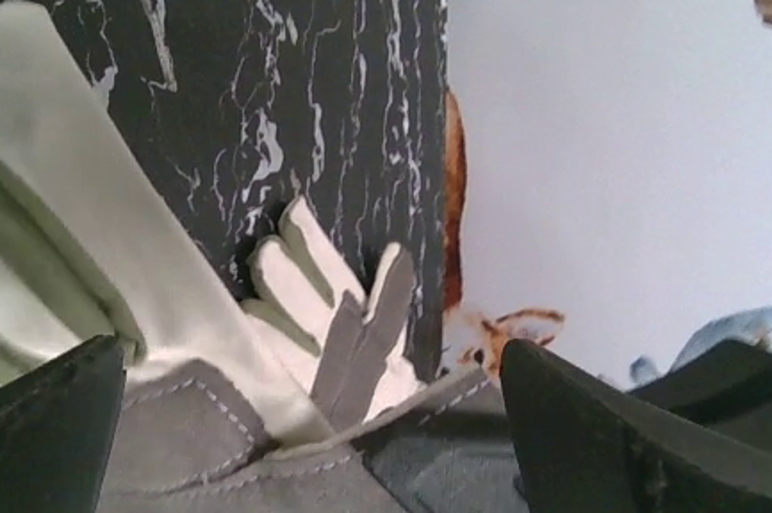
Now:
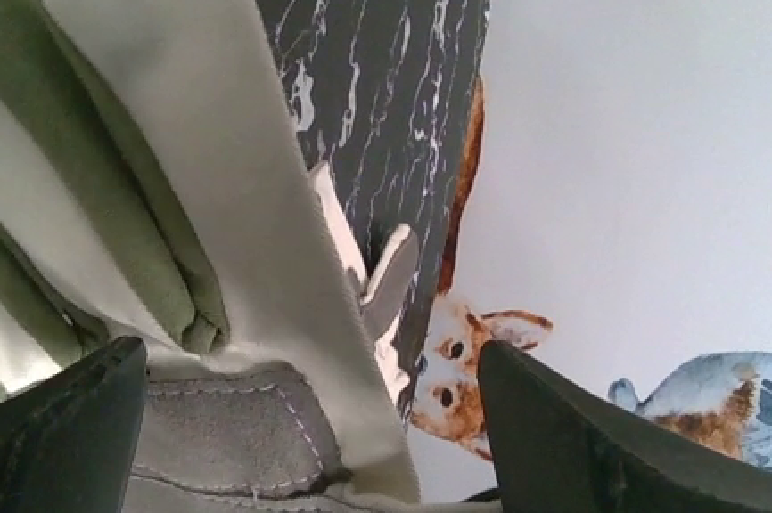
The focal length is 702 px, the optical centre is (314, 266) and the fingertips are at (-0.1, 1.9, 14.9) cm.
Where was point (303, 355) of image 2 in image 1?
[210, 348]
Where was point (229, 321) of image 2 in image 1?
[143, 334]
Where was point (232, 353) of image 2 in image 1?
[152, 361]
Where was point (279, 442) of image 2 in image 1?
[210, 427]
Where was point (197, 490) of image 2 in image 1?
[162, 493]
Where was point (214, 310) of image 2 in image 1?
[129, 327]
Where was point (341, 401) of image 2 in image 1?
[252, 380]
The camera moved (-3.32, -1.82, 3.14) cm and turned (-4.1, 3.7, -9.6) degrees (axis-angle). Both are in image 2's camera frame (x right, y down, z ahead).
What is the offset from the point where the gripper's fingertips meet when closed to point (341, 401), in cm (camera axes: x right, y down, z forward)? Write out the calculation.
In image 1: (252, 380)
Lens distortion: small
Corrected for the turn = (252, 380) rotated by (4.1, -3.7, 9.6) degrees = (193, 314)
Parallax in x = 193 - 341 = -148 px
Pixels from centre = 193 - 314 = -121 px
Depth = (focal length × move right - pixels from centre × move ahead) / parallax = (702 × (-3.32) - (-121) × 3.14) / (-148) = (-2330.64 - (-379.94)) / (-148) = -1950.7 / (-148) = 13.2 cm
Right of the camera = (x - centre x) × depth / focal length = (341 - 314) × 13.2 / 702 = 0.5 cm
Down from the camera = (y - centre y) × depth / focal length = (401 - 266) × 13.2 / 702 = 2.5 cm
From the fingertips = (right, down, depth) - fingertips = (0.5, 2.5, 13.2) - (-0.1, 1.9, 14.9) = (0.6, 0.6, -1.7) cm
Is that point where the fingertips would close? yes
